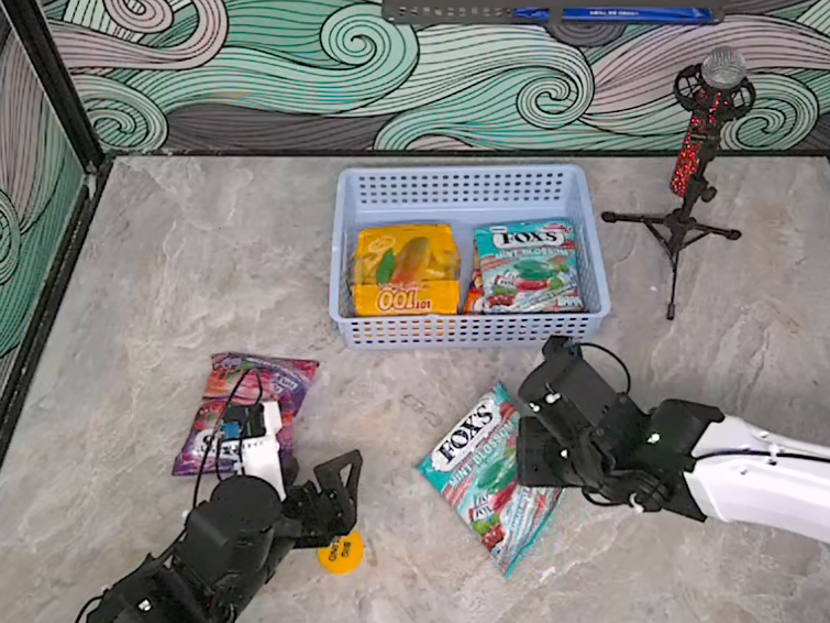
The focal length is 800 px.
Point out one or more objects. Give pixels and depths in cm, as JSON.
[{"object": "red microphone on tripod", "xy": [719, 89], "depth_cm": 96.0}]
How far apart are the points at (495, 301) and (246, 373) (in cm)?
31.7
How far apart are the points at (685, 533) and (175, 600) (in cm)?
53.2
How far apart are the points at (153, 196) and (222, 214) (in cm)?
11.2
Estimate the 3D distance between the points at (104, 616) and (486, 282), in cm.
57.9
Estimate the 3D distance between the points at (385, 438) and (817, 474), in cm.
52.5
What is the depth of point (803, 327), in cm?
104.2
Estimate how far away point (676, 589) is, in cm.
82.9
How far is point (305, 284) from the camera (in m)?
1.086
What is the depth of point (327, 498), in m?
0.744
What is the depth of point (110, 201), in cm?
118.5
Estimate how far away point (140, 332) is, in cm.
103.0
